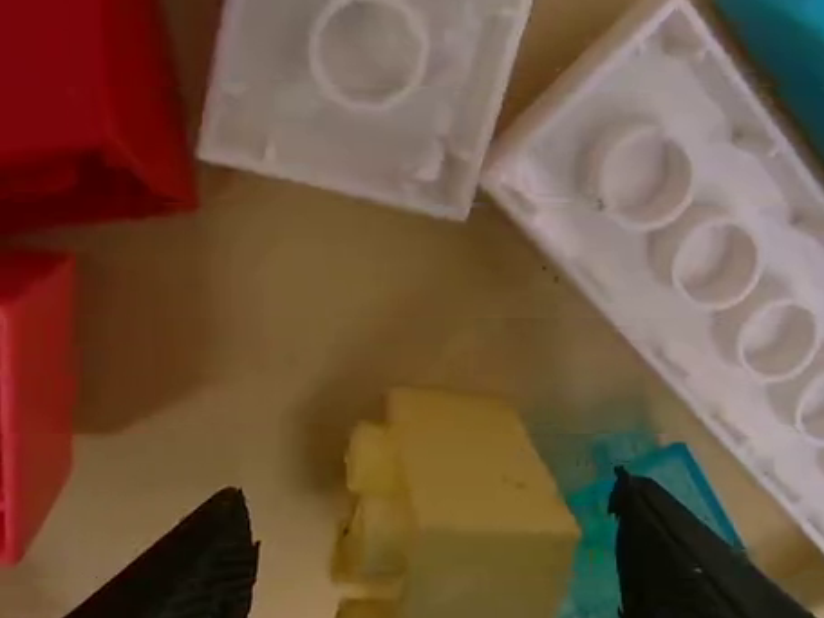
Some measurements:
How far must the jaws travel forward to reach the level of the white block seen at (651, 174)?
0.013m.
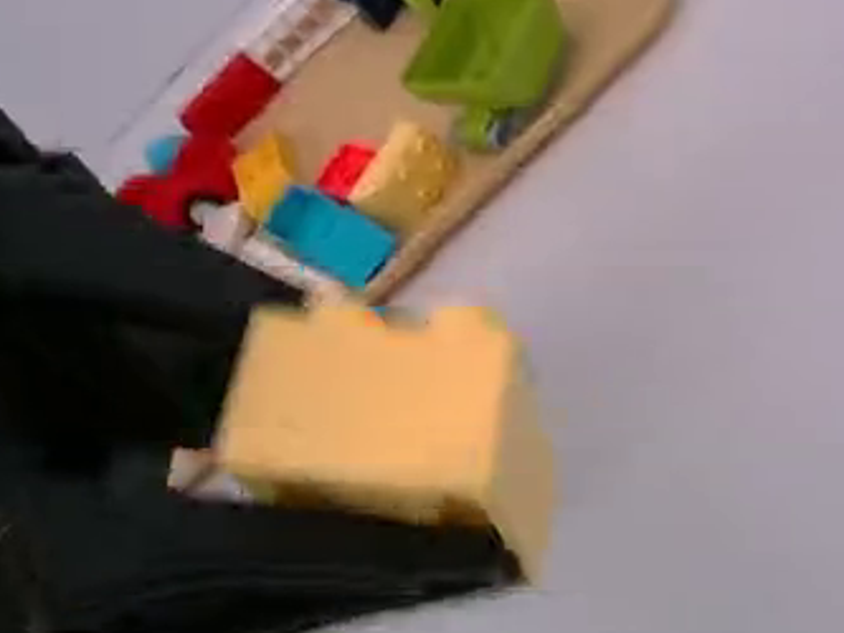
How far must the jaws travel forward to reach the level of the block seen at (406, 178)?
0.359m.
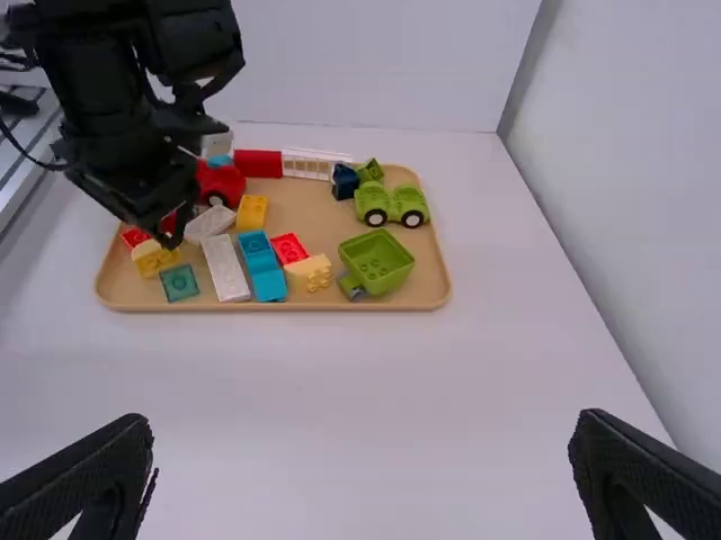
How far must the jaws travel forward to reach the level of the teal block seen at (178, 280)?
0.344m.
